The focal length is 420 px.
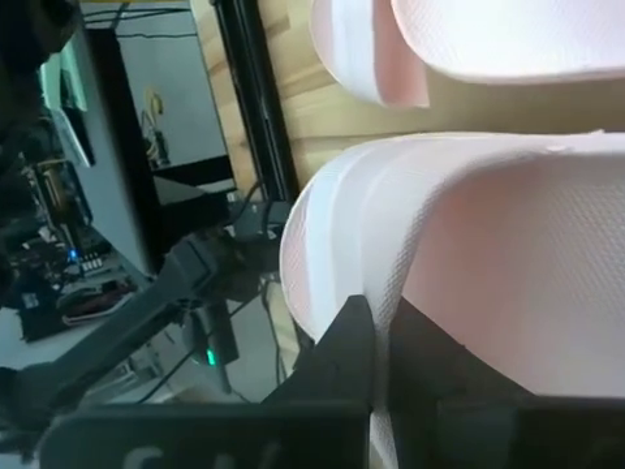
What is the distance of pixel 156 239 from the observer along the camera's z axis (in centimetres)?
78.9

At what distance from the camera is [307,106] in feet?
1.611

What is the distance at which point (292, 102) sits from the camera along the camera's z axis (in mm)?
516

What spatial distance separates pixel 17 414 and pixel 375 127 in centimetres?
46.5

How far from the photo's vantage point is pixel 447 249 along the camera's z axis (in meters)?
0.152

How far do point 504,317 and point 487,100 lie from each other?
20.3cm

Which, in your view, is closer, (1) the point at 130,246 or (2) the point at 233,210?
(2) the point at 233,210

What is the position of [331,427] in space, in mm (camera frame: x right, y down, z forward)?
(2, 16, 35)

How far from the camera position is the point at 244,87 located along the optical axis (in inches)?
22.48

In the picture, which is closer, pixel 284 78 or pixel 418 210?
pixel 418 210

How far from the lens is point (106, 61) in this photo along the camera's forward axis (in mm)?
727

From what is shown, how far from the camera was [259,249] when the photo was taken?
0.548m

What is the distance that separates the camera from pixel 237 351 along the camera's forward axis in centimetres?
94.9

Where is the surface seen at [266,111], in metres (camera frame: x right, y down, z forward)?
(-0.058, -0.157, 0.545)

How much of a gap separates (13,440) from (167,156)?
3.302m

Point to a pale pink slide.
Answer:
[537,261]

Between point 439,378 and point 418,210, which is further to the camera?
point 418,210

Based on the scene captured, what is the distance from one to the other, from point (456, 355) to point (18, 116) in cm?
25.5
